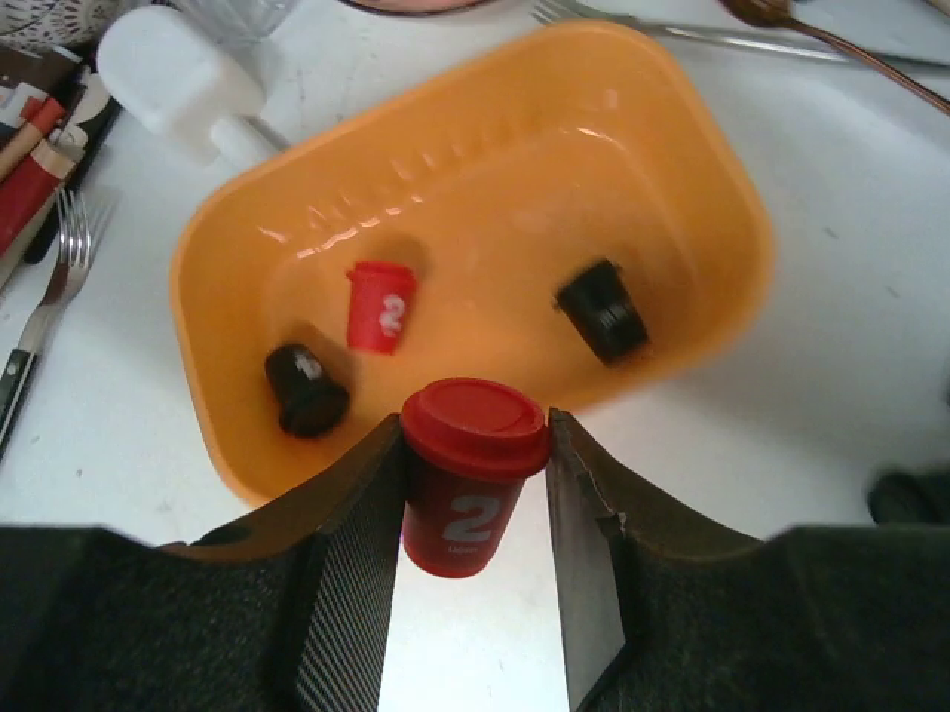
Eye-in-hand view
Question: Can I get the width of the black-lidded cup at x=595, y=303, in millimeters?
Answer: 26 mm

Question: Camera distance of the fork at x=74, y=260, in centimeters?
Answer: 35.8 cm

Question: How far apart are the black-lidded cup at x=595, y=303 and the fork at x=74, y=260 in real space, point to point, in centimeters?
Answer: 32.1 cm

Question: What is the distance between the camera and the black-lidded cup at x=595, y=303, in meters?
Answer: 0.257 m

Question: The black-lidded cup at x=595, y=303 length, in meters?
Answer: 0.042 m

